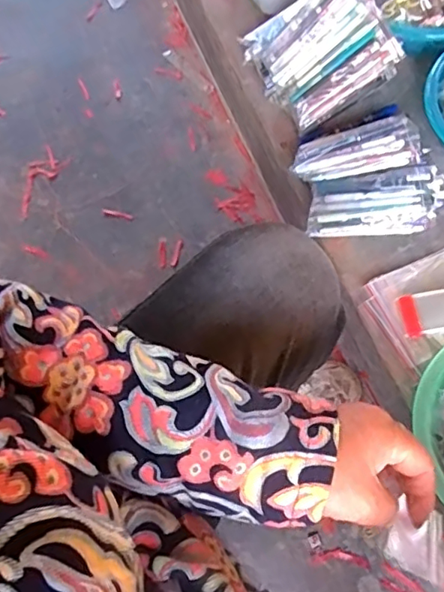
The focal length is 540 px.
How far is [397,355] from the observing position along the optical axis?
673 millimetres

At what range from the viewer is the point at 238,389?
0.33 meters

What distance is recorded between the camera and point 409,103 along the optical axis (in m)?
0.80

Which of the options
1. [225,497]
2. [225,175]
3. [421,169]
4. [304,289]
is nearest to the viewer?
[225,497]

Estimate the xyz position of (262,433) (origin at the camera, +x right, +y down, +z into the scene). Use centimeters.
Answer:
(2.2, 7.6, 29.9)

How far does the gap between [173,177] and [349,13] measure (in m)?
0.44

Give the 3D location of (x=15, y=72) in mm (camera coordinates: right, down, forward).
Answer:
(-443, -480, 1172)

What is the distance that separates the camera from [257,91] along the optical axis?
840 millimetres

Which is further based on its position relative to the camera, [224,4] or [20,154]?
[20,154]

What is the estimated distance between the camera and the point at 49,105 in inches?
43.70

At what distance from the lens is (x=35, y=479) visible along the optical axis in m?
0.22

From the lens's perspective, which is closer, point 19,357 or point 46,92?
point 19,357

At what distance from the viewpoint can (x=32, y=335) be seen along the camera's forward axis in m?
0.32

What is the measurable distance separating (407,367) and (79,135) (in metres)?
0.78

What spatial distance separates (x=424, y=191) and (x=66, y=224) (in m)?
0.64

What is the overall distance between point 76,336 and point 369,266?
0.49 metres

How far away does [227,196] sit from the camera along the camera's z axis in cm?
99.1

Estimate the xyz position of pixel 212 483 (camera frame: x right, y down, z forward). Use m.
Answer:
(-0.005, 0.104, 0.301)

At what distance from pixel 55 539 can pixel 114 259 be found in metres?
0.80

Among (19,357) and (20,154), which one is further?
(20,154)

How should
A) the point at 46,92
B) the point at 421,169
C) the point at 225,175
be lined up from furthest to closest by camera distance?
the point at 46,92 > the point at 225,175 > the point at 421,169

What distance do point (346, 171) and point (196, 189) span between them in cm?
36.8

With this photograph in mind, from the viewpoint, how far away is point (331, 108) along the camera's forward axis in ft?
2.47
